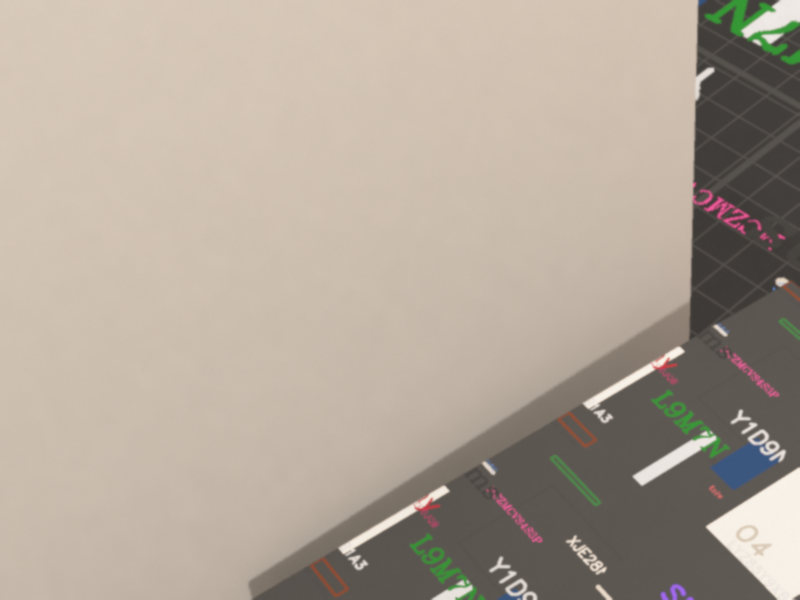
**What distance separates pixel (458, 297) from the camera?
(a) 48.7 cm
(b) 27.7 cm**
(a) 48.7 cm

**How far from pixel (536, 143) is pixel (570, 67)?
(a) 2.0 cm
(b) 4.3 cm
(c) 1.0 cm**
(a) 2.0 cm

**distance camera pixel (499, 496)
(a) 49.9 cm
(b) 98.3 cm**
(a) 49.9 cm

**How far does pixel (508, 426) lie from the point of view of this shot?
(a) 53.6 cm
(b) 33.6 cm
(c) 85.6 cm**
(a) 53.6 cm

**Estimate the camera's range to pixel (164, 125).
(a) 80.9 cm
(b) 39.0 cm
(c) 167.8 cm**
(b) 39.0 cm

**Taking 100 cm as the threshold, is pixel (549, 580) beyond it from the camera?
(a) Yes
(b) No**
(b) No

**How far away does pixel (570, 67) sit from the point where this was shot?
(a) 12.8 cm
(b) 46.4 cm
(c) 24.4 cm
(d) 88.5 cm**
(b) 46.4 cm

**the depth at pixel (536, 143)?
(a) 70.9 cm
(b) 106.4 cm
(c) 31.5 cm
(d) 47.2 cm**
(d) 47.2 cm

